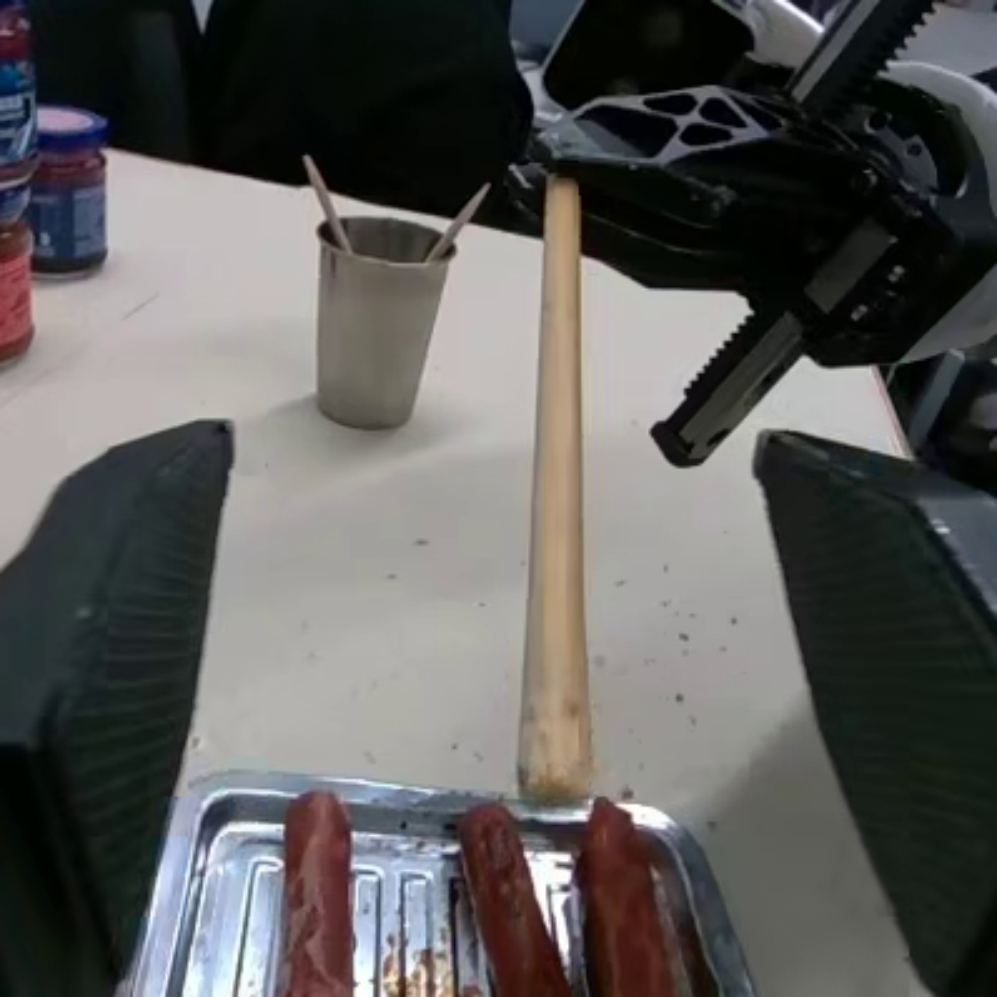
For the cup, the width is 51 mm.
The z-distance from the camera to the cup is 436 mm.
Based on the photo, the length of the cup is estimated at 98 mm.
